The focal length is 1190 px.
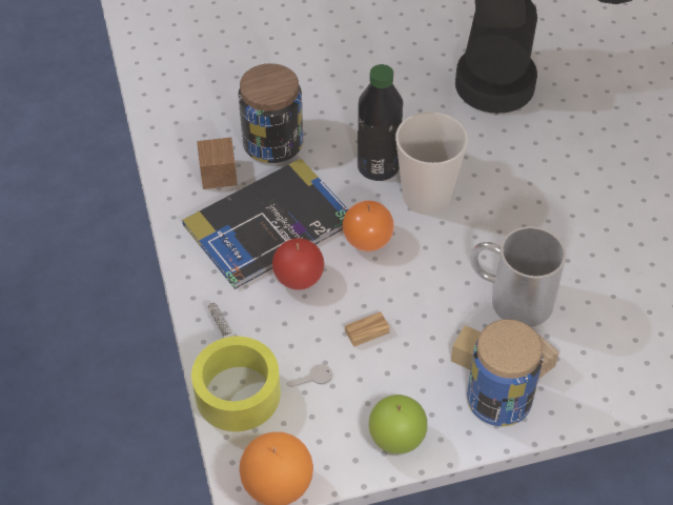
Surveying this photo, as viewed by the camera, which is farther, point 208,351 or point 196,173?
point 196,173

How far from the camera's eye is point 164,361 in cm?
216.4

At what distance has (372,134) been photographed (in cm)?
154.0

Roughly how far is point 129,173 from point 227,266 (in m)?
0.997

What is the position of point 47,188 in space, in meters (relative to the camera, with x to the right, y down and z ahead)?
(-0.588, -0.130, 2.419)

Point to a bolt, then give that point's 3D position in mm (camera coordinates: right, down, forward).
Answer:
(220, 320), at (-142, 83, 1453)

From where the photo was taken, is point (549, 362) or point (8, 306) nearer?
point (549, 362)

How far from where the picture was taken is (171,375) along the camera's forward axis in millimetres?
2146

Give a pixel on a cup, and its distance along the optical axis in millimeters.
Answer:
[431, 146], 1567 millimeters

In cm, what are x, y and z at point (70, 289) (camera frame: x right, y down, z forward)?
(-50.6, 7.1, 226.3)

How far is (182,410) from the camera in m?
2.100

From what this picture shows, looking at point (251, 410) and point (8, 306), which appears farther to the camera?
point (8, 306)

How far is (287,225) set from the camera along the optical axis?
5.078 feet

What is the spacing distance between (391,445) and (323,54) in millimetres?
680

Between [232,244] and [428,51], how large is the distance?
462 millimetres

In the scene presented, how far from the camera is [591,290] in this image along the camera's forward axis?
1.496 metres

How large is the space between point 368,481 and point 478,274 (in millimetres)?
304

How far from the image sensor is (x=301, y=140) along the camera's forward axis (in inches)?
64.09

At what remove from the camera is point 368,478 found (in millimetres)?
1338

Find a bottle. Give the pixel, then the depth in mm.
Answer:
(379,125), 1525 mm
